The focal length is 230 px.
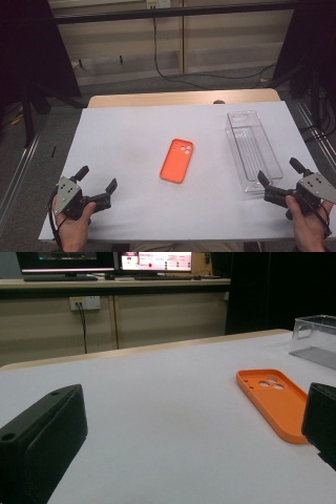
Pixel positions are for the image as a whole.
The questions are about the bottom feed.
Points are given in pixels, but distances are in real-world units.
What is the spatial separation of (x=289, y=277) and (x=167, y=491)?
4.742 feet

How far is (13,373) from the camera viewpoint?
1.247ft

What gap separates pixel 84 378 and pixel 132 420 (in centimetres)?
14.1

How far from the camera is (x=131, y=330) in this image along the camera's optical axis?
5.260 ft

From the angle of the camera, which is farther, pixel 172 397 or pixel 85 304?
pixel 85 304

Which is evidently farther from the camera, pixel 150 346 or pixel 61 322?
pixel 61 322

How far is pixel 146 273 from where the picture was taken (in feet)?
5.856

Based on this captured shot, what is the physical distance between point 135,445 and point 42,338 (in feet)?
4.427

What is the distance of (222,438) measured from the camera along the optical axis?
9.49 inches

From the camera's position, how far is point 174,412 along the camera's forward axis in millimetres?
284

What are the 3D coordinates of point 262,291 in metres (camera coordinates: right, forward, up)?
(0.591, 1.419, 0.545)

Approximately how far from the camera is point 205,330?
188.6 centimetres

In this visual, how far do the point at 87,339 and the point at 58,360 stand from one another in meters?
1.041

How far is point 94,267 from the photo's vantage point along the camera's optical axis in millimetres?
1646

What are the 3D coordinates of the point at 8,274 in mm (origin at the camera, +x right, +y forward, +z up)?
(-1430, 2042, 924)

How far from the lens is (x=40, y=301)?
49.92 inches

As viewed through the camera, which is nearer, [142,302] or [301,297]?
[301,297]
